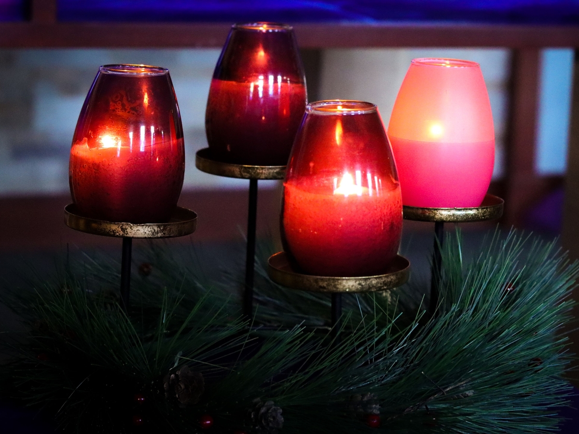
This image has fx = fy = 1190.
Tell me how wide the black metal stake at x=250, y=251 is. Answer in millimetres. roughly 7 mm
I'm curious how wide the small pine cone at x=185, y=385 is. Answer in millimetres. roughly 30 mm
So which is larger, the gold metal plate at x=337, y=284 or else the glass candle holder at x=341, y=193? the glass candle holder
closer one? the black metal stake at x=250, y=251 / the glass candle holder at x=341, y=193 the glass candle holder
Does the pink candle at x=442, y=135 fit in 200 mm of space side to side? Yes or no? yes
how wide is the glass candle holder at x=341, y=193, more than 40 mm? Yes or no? yes
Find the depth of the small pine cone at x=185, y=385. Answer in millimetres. roughly 854 mm
